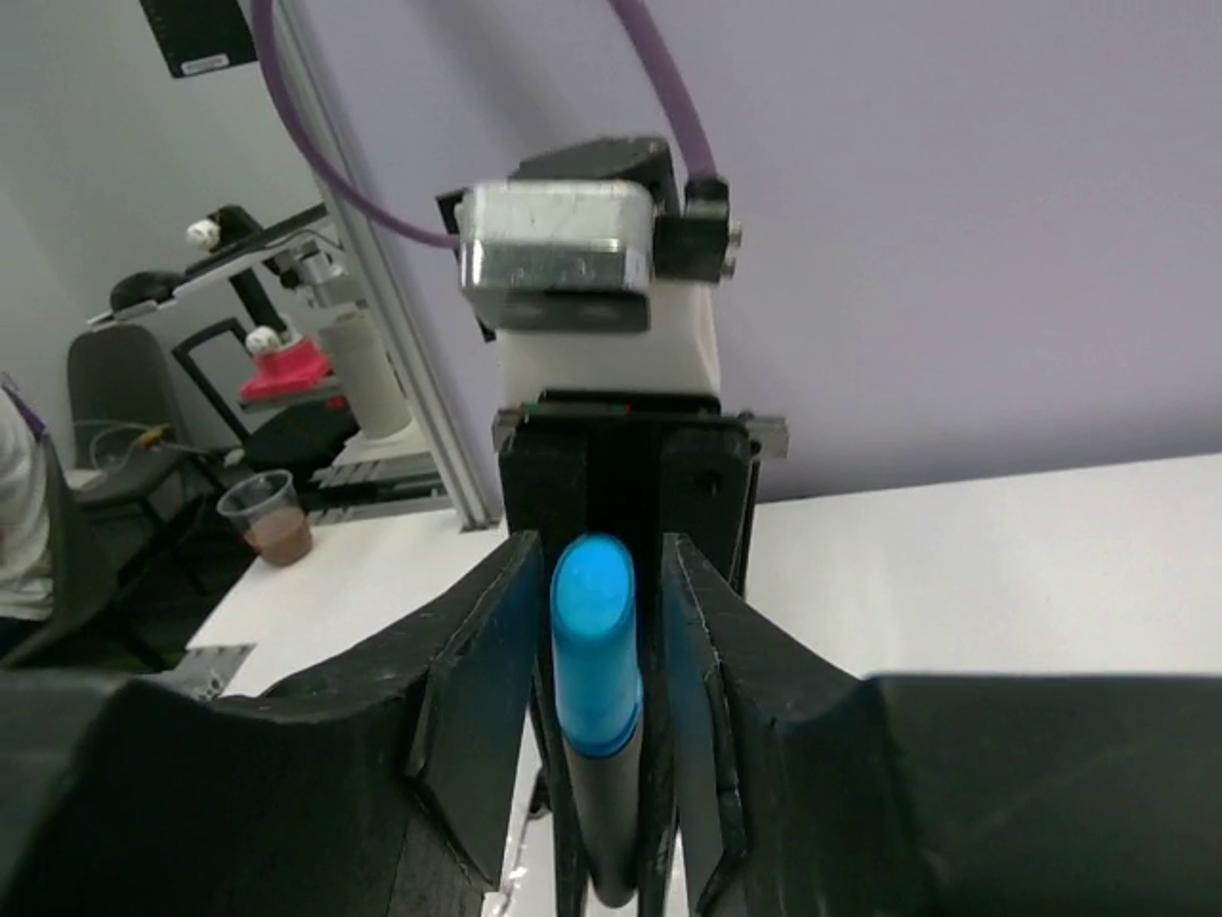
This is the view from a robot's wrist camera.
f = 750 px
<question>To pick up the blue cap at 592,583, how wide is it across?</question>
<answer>15 millimeters</answer>
